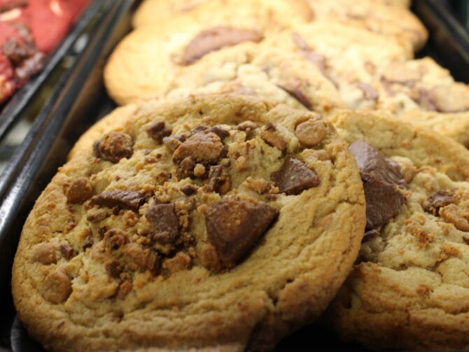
Q: How much length does the peanut butter cup piece at (217, 41) have, in centimeters? Tell me briefly.
A: The length of the peanut butter cup piece at (217, 41) is about 3.4cm.
Q: Measure longest side of the cookie at (191, 232). I need it in centimeters. Tell me briefly.
A: The object referred to as the cookie at (191, 232) is roughly 10.4cm long.
Q: What depth would a depth sensor at the camera report for the cookie at (191, 232), in centimeters? Tell me briefly.
A: The cookie at (191, 232) is at a depth of 22.2cm.
Q: What's the depth to the chocolate chunk at (379, 183), in centimeters? Tell me briefly.
A: The estimated depth of the chocolate chunk at (379, 183) from the camera is 24.1cm.
Q: Compute the depth of the peanut butter cup piece at (217, 41) in camera coordinates. I need it in centimeters. Tell me briefly.
A: From the lens, the peanut butter cup piece at (217, 41) is about 33.5cm away.
